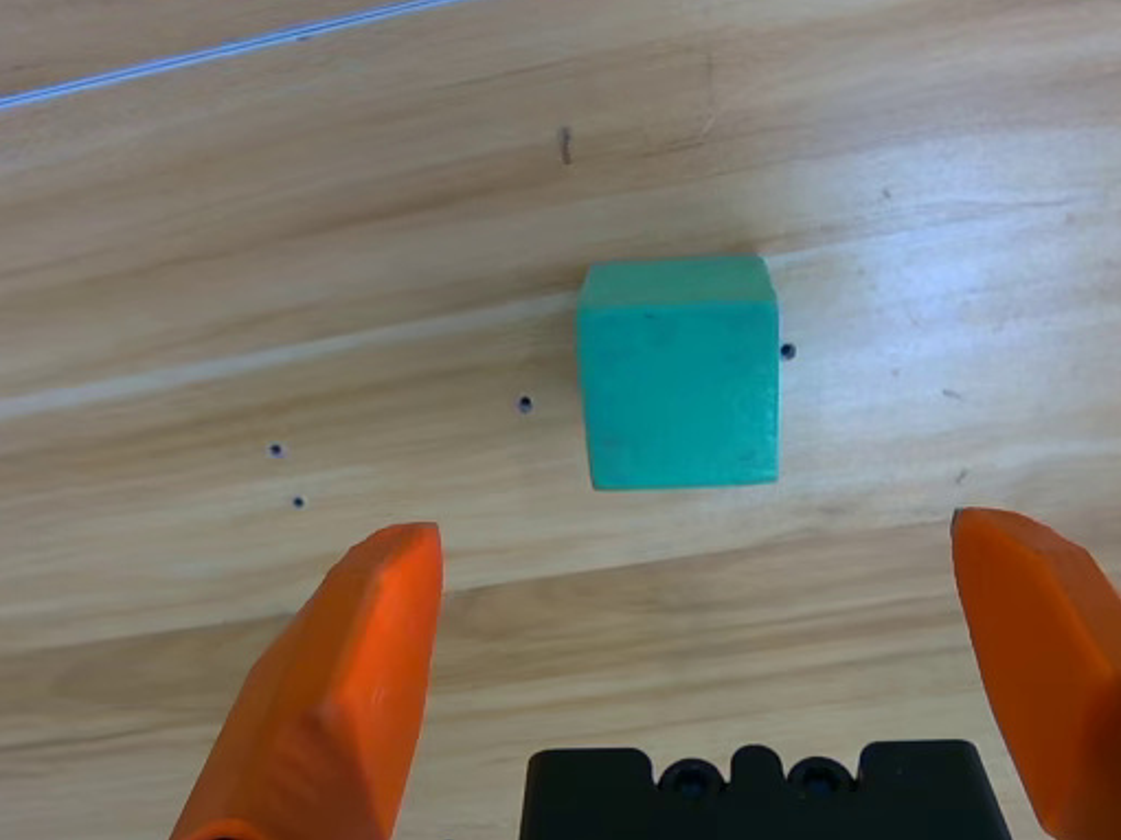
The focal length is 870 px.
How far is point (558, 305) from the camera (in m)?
0.21
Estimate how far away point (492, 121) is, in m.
0.19
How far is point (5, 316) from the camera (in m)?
0.21
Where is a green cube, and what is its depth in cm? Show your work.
Position in the image: (678, 334)
Edge pixels: (580, 372), (777, 372)
Size in the image = 777 - 580 = 197 px
Real size ≈ 3.9 cm
Depth = focal length × real size / size in the image = 870 × 3.9 / 197 = 17.2 cm
